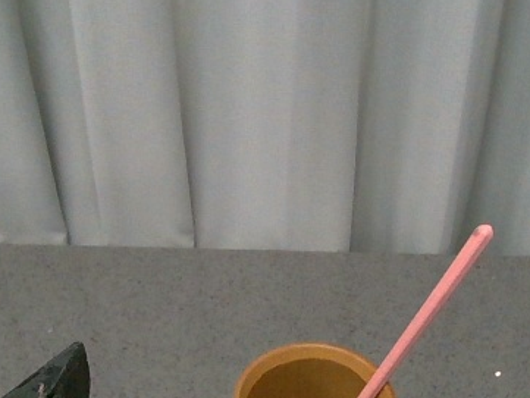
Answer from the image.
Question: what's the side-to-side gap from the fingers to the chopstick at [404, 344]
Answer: Right by 5.5 centimeters.

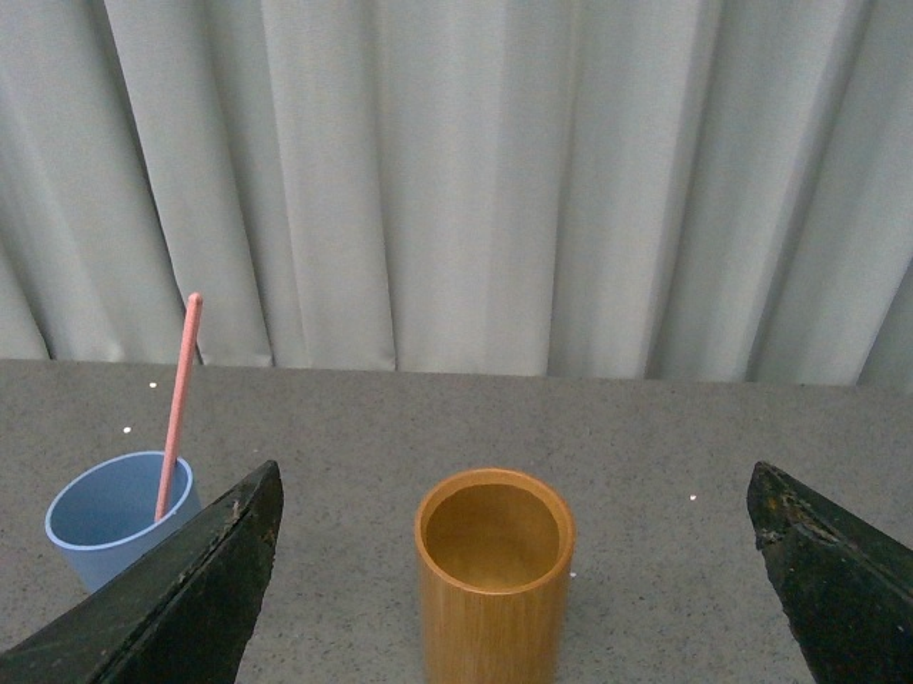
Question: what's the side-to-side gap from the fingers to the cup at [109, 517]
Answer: Left by 23.8 centimeters.

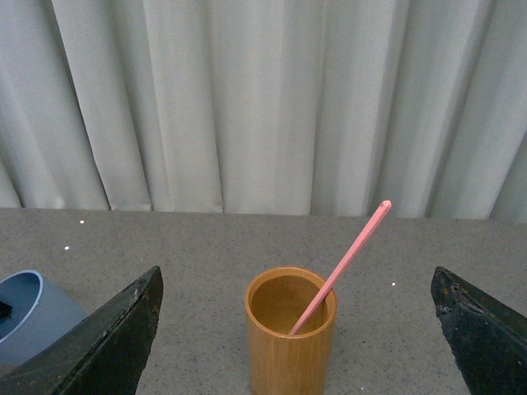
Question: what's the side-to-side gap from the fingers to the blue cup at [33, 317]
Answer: Left by 23.2 centimeters.

